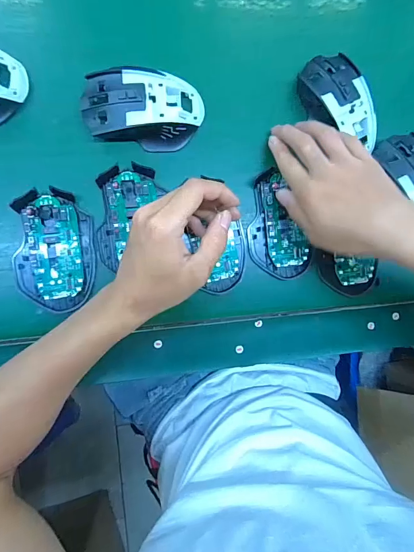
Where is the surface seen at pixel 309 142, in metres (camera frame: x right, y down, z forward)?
(0.096, -0.125, 0.312)

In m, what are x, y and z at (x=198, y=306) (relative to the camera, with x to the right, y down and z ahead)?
(-0.008, 0.032, 0.355)

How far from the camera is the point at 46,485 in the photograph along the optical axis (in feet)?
3.40

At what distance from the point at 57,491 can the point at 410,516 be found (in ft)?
3.58

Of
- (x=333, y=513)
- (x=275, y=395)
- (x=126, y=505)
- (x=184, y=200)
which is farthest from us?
(x=126, y=505)

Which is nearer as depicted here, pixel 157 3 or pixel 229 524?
pixel 229 524

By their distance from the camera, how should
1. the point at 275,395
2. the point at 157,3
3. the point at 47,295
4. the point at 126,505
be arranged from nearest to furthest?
the point at 47,295 → the point at 157,3 → the point at 275,395 → the point at 126,505

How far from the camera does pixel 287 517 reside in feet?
0.92

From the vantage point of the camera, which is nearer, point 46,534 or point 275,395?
point 46,534

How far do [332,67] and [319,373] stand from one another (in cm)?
40.7

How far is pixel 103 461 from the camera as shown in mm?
1049

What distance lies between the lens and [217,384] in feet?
1.58

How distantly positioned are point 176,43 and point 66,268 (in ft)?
0.92

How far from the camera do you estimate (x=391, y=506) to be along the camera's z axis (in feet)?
0.90

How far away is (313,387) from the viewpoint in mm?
500

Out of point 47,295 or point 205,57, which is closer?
point 47,295

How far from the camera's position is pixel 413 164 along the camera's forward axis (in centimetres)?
35.2

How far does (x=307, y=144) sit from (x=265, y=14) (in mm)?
173

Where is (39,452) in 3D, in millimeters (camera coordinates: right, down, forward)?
(-513, 541, 1042)

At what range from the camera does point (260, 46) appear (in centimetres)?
37.6

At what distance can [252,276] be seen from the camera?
1.182 feet

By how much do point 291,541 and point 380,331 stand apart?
0.777ft

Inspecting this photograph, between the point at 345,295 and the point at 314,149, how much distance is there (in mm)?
164
